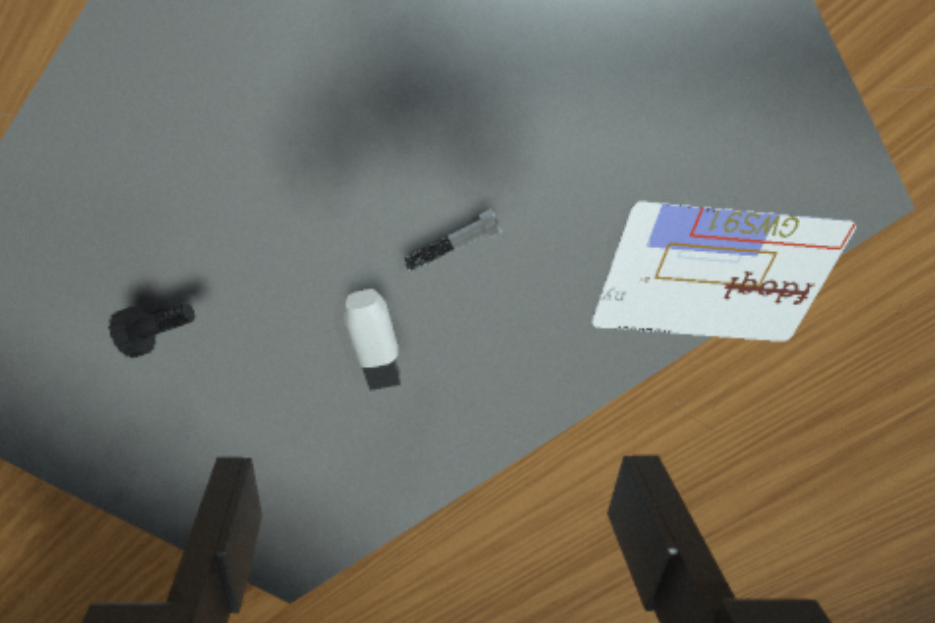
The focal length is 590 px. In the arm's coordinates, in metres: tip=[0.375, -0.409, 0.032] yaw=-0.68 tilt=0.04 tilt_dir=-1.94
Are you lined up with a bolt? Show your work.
Bolt: at (454, 240)
Spot straight below the gripper: (415, 271)
Offset right in the picture: about 0.013 m
Offset up in the picture: about 0.016 m
Picture right, in the arm's axes = (cos(yaw), sin(yaw)) = (cos(-0.68), sin(-0.68)) = (0.778, -0.629)
Picture up, in the arm's axes = (-sin(yaw), cos(yaw)) = (0.629, 0.778)
Move = offset right * picture right + offset up * picture up = 0.013 * (0.778, -0.629) + 0.016 * (0.629, 0.778) = (0.020, 0.004) m
Goal = tip + move = (0.375, -0.409) + (0.020, 0.004) = (0.395, -0.405) m
Length of the move = sqrt(0.020^2 + 0.004^2) = 0.02040 m
Lined up (within 0.02 m)? 0.02040 >= 0.02, so no
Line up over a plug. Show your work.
Plug: at (372, 339)
Spot straight below the gripper: (415, 271)
Offset right in the picture: about -0.018 m
Offset up in the picture: about -0.019 m
Picture right, in the arm's axes = (cos(yaw), sin(yaw)) = (cos(-0.68), sin(-0.68)) = (0.778, -0.629)
Picture up, in the arm's axes = (-sin(yaw), cos(yaw)) = (0.629, 0.778)
Move = offset right * picture right + offset up * picture up = -0.018 * (0.778, -0.629) + (-0.019) * (0.629, 0.778) = (-0.026, -0.003) m
Goal = tip + move = (0.375, -0.409) + (-0.026, -0.003) = (0.349, -0.412) m
Length of the move = sqrt((-0.026)^2 + (-0.003)^2) = 0.026 m
Already lined up (within 0.02 m)? 0.026 >= 0.02, so no
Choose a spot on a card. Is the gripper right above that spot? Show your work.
Card: at (717, 272)
Spot straight below the gripper: (415, 271)
Offset right in the picture: about 0.117 m
Offset up in the picture: about -0.002 m
Picture right, in the arm's axes = (cos(yaw), sin(yaw)) = (cos(-0.68), sin(-0.68)) = (0.778, -0.629)
Picture up, in the arm's axes = (-sin(yaw), cos(yaw)) = (0.629, 0.778)
Move = offset right * picture right + offset up * picture up = 0.117 * (0.778, -0.629) + (-0.002) * (0.629, 0.778) = (0.090, -0.075) m
Goal = tip + move = (0.375, -0.409) + (0.090, -0.075) = (0.465, -0.484) m
Length of the move = sqrt(0.090^2 + (-0.075)^2) = 0.117 m
Lined up (within 0.02 m)? 0.117 >= 0.02, so no
